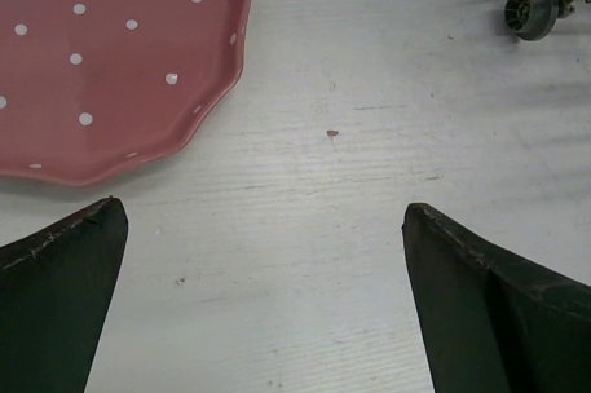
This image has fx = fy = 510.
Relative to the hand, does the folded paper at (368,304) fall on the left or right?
Not in the image.
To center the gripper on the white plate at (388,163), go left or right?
No white plate in this image.
